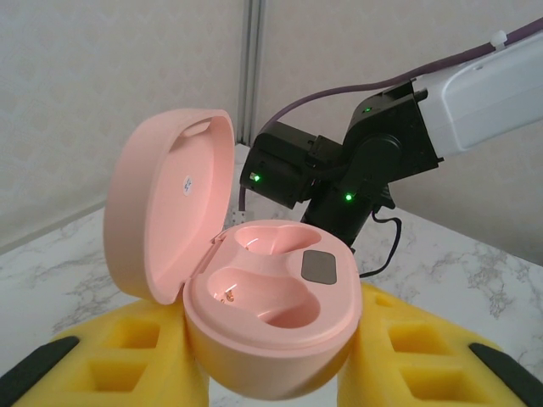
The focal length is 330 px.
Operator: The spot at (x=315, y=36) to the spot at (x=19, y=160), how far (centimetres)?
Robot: Around 58.9 centimetres, point to point.
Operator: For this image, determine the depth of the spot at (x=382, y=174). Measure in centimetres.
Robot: Depth: 26.2 centimetres.
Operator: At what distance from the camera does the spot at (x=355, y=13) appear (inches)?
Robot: Close to 25.2 inches.
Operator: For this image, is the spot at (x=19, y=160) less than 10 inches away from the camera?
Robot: No.
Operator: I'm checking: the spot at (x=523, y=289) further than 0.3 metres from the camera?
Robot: Yes.
